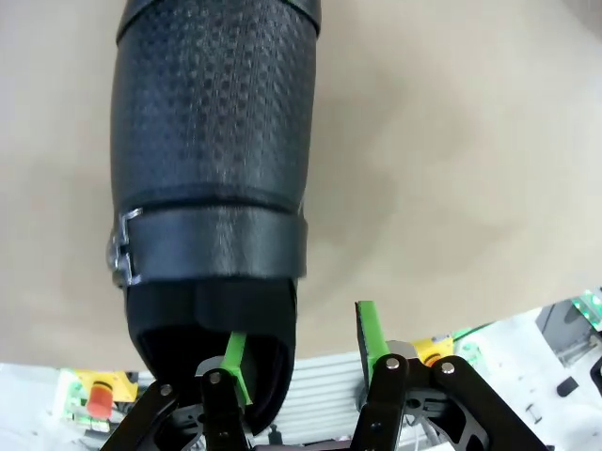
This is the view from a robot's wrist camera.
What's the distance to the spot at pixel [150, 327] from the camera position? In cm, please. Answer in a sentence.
It's roughly 10.5 cm from the lens.
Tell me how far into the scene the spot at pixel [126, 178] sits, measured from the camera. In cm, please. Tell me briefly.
Around 10.7 cm.
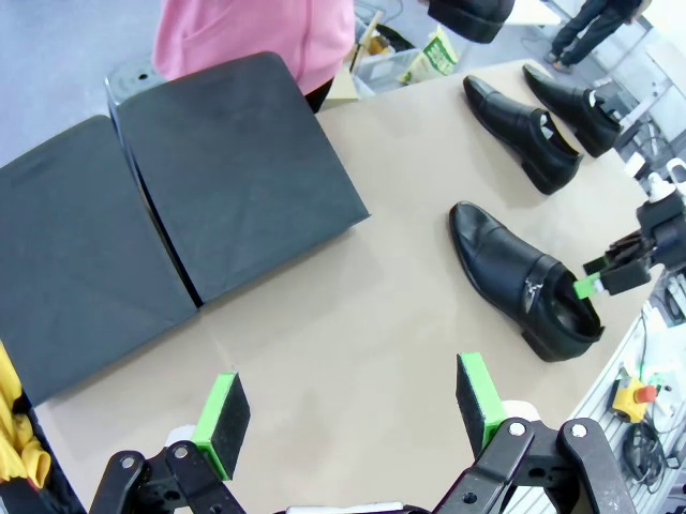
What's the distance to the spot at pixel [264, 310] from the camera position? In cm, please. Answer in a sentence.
It's roughly 44.4 cm from the lens.
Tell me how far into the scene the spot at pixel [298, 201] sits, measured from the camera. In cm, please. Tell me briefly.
Around 42.6 cm.
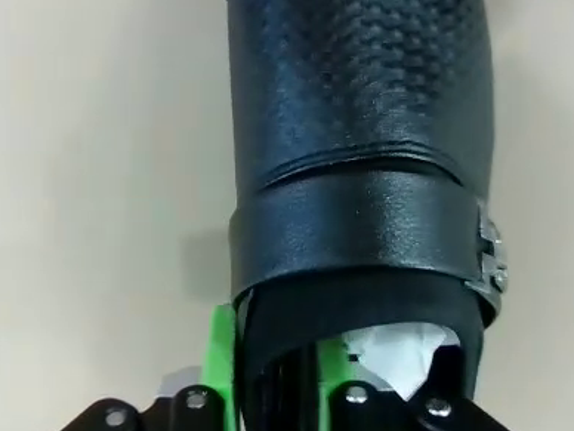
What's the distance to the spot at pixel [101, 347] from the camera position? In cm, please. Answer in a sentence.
It's roughly 24.1 cm from the lens.
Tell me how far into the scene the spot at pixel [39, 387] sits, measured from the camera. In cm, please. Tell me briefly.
Around 25.4 cm.
